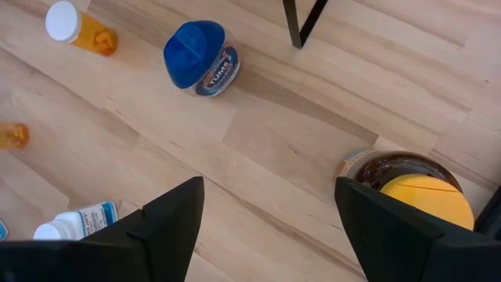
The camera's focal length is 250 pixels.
Question: Nudge the yellow cap at (425, 192) a little rightward in the picture: are the blue bottle at (200, 53) and the yellow cap at (425, 192) then closer together or further apart?
Answer: further apart

Question: In the camera's view, should the gripper head left or right to get from the blue bottle at (200, 53) to the yellow cap at (425, 192)?
Answer: right

Question: Moving straight at a fixed speed, which of the yellow cap at (425, 192) or the blue bottle at (200, 53) would take the camera more seconds to touch?
Answer: the blue bottle

Question: Which is safer from a crop that removes the top part of the photo, the blue bottle at (200, 53) or the yellow cap at (425, 192)?
Answer: the yellow cap

